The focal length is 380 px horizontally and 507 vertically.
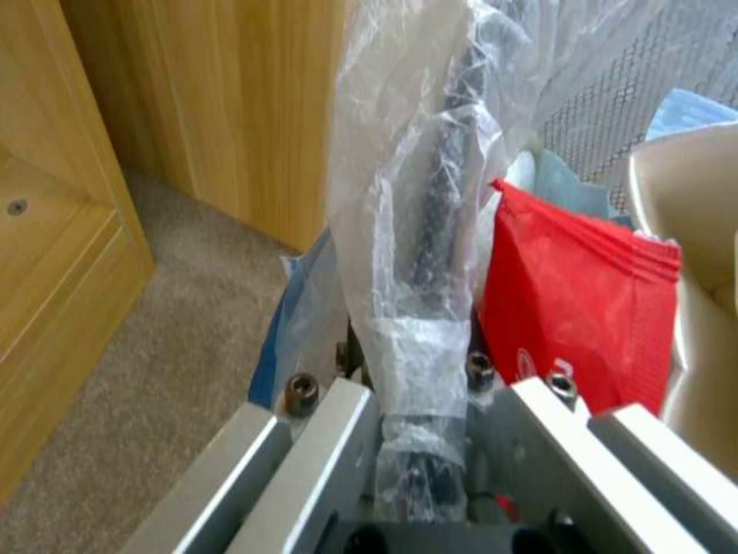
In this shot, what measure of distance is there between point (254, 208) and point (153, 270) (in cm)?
12.1

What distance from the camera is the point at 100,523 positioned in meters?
0.309

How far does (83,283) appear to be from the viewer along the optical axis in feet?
1.059

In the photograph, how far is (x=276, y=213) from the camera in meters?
0.438

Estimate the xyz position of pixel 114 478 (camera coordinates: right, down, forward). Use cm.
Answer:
(-22.2, 13.0, 32.4)

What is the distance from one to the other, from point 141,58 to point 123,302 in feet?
0.616

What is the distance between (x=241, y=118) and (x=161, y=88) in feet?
0.306

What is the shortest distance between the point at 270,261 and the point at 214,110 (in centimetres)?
13.9

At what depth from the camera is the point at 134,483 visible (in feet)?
1.068

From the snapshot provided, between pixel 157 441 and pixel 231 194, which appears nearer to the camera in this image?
pixel 157 441

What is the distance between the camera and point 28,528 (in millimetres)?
299

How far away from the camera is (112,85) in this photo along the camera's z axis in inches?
15.87

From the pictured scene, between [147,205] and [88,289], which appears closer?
[88,289]

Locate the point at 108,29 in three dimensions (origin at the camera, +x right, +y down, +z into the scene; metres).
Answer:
(-0.257, -0.189, 0.365)

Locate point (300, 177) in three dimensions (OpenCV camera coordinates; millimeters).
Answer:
(-70, -84, 397)

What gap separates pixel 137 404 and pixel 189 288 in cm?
10.5

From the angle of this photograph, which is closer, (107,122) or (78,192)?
(78,192)

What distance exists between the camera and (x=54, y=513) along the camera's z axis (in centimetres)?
30.6

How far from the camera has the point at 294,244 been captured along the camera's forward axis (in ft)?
1.502

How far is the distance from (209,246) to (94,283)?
0.421ft

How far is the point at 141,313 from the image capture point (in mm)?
391
